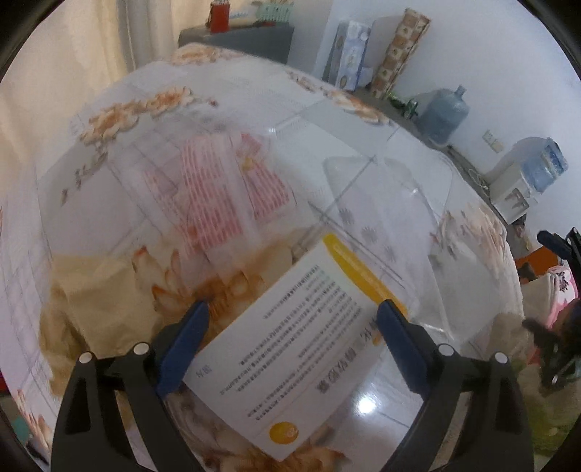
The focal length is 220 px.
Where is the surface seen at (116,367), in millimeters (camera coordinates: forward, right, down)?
(54, -64, 45)

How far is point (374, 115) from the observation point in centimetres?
23.6

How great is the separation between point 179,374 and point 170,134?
19.7 cm

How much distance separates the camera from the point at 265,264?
0.14 meters

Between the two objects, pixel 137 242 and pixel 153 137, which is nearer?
pixel 137 242

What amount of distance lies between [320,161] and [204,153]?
0.10 m

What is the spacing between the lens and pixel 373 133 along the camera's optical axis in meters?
0.22

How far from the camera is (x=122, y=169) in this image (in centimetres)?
14.4

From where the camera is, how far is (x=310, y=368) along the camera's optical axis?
10.9cm

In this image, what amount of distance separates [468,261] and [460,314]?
2.26 inches

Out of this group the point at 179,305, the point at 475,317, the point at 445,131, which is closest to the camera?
the point at 179,305

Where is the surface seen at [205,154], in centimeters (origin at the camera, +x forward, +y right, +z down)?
(11.7, -5.0, -5.4)

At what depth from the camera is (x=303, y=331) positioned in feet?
0.38

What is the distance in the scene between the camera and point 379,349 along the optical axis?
0.11 meters

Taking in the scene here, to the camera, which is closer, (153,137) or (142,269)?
(142,269)

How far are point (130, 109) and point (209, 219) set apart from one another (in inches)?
8.69

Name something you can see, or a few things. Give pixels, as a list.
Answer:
- flowered table (418,396)
- clear plastic container (385,189)
- wall (463,51)
- crumpled tan paper bag (91,301)
- grey cabinet (247,36)

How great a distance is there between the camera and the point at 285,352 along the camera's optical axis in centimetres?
10.9
